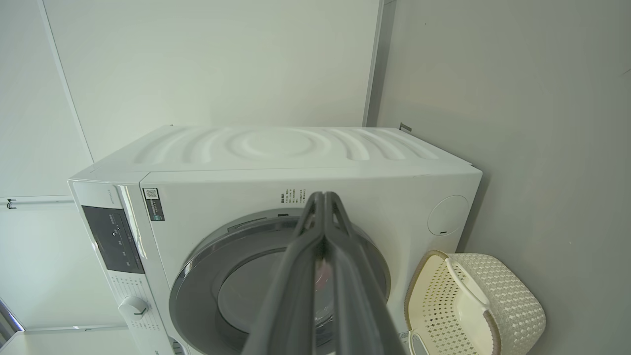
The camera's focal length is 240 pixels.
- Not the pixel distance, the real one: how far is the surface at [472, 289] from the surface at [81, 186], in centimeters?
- 59.5 cm
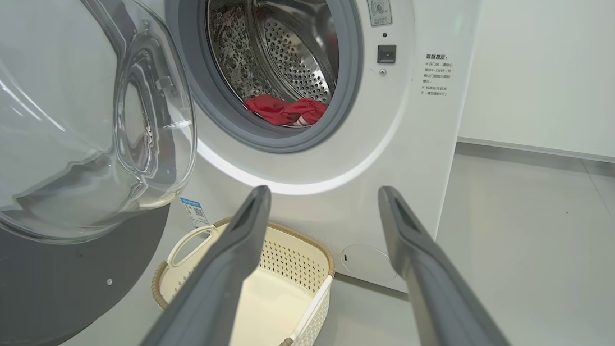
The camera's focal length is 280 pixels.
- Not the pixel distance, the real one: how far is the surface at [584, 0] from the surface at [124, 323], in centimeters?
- 118.4 cm
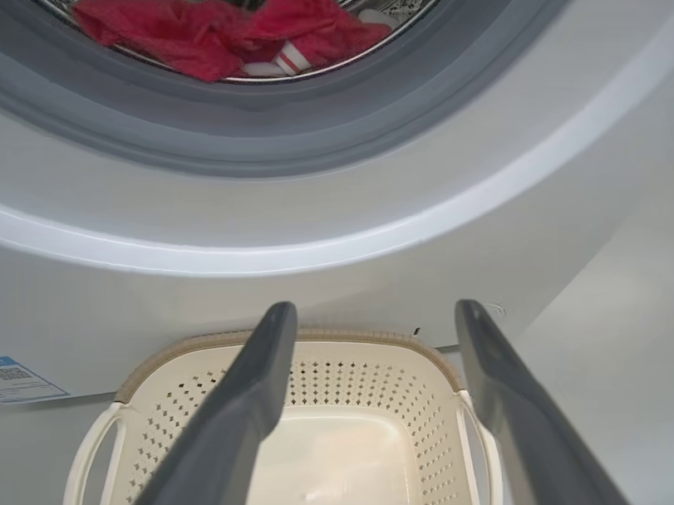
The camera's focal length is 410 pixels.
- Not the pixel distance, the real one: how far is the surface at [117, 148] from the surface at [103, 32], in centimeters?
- 7.4 cm
